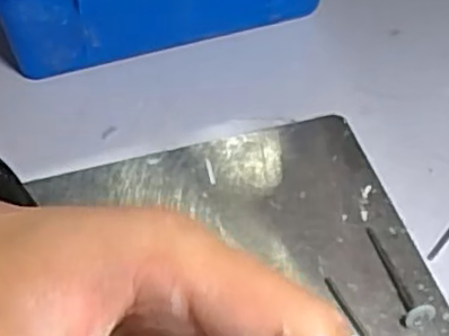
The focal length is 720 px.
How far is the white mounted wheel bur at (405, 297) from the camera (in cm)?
28.0
